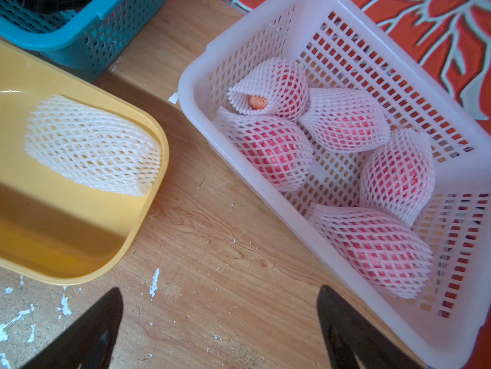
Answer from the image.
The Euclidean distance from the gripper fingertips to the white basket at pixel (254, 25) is 254 millimetres.
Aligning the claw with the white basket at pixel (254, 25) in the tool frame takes 35 millimetres to the right and 129 millimetres up.
